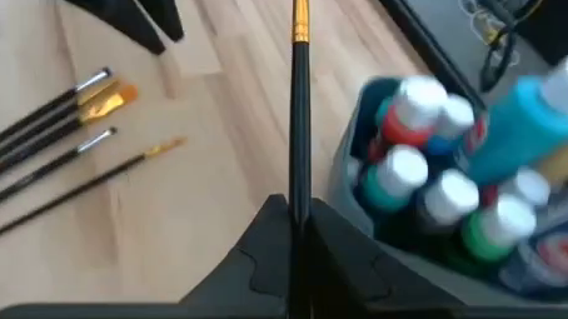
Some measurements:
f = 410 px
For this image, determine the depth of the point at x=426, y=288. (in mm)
62
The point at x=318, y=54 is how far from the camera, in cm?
45.5
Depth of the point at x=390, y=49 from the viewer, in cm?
49.7
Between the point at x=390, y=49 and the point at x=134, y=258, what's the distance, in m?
0.378
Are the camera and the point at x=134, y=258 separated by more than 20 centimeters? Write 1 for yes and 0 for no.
1
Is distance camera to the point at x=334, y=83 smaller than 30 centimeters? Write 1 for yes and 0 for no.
0
